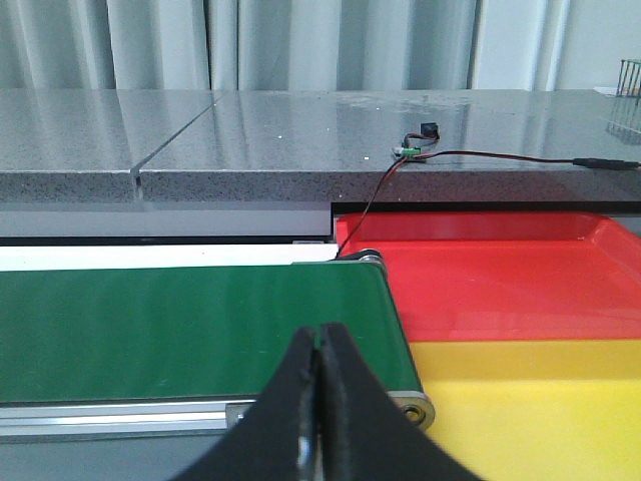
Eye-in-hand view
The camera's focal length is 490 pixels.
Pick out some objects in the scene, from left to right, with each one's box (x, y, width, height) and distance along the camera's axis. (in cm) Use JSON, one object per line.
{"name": "green board", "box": [0, 263, 421, 140], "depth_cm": 32.2}
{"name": "red tray", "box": [345, 212, 296, 130], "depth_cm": 52.2}
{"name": "yellow panel", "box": [411, 340, 230, 141], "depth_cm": 34.8}
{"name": "small black electronic component", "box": [421, 122, 19, 18], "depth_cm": 70.1}
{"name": "metal wire rack", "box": [616, 59, 25, 38], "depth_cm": 108.5}

